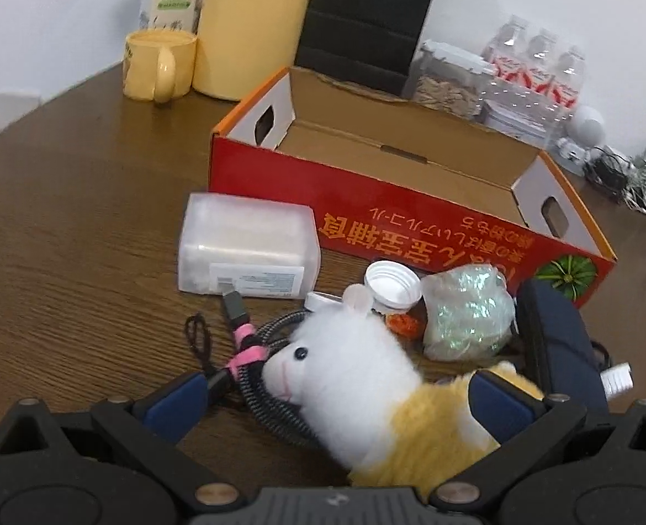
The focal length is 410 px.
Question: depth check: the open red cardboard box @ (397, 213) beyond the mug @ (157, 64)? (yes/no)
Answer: No.

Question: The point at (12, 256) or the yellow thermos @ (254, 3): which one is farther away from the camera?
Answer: The yellow thermos @ (254, 3).

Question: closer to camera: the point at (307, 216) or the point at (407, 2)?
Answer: The point at (307, 216).

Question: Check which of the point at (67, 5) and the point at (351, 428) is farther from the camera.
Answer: The point at (67, 5).

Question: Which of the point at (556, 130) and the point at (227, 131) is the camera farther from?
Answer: The point at (556, 130).

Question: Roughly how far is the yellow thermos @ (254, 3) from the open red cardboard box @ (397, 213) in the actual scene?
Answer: Roughly 0.341 m.

